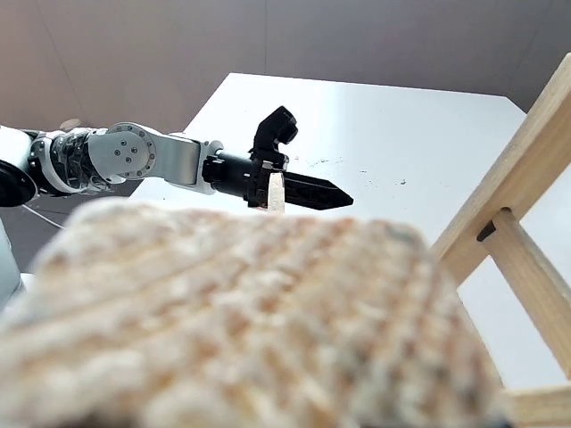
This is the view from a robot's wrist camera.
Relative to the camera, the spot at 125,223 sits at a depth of 9 cm.
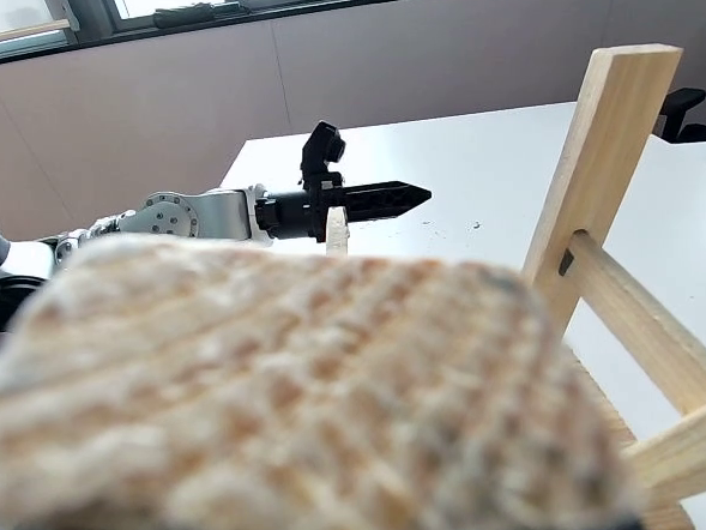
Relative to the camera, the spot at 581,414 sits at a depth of 7 cm.
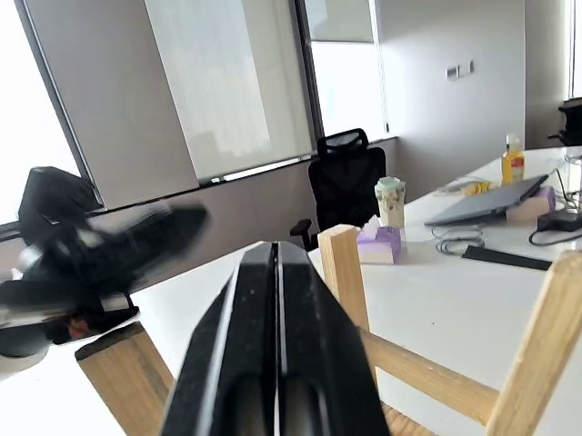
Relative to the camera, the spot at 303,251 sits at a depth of 9 cm.
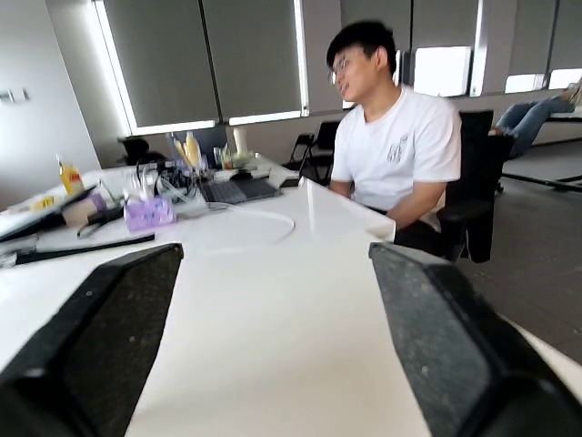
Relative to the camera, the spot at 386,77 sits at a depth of 88 cm.
